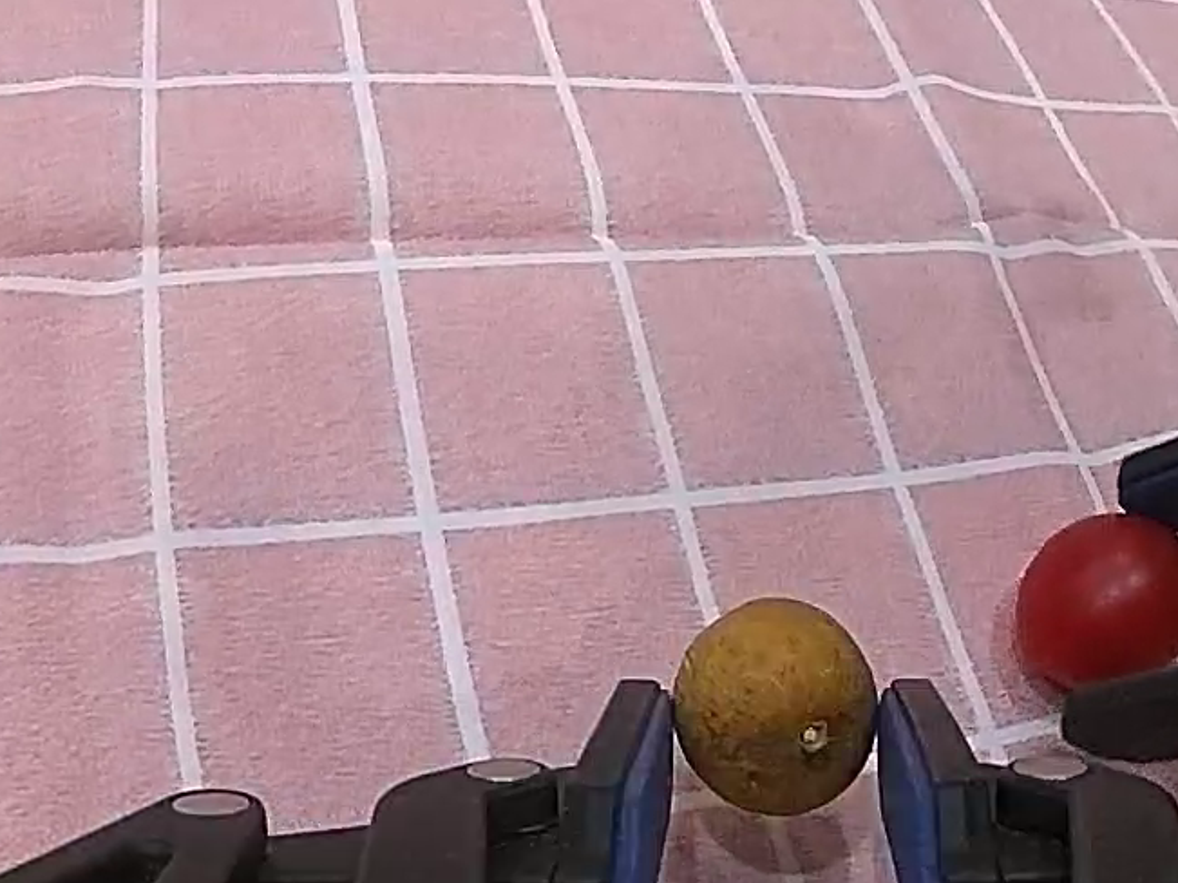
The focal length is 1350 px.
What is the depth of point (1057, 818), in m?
0.107
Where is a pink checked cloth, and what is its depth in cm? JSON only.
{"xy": [134, 161], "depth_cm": 21.3}
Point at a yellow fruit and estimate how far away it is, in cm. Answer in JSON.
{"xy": [779, 684], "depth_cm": 15.3}
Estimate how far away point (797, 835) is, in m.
0.187
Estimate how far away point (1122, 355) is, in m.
0.266
